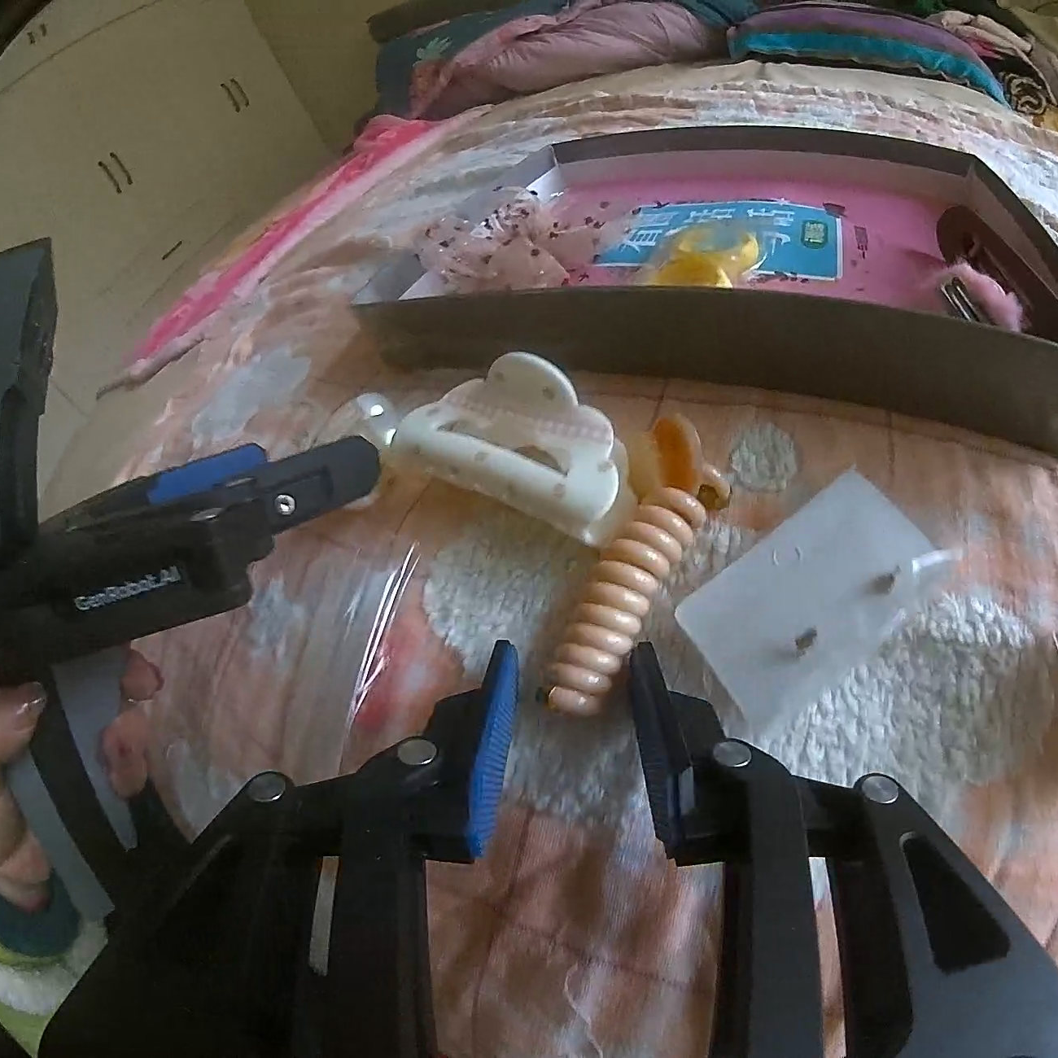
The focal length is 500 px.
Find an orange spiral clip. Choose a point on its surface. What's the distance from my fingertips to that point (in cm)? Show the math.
Where the fingertips would meet: pixel (578, 671), depth: about 12.9 cm
Orange spiral clip: pixel (628, 570), depth: about 11.7 cm
Forward = object depth - fingertip depth = 11.7 - 12.9 = -1.2 cm
Right of the fingertips: about 1.2 cm
Down from the fingertips: about -2.8 cm
Total distance = sqrt(forward^2 + right^2 + down^2) = sqrt((-1.2)^2 + 1.2^2 + (-2.8)^2) = 3.3 cm
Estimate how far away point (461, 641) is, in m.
0.137
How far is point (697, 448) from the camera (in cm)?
12.5
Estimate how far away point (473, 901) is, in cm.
10.1
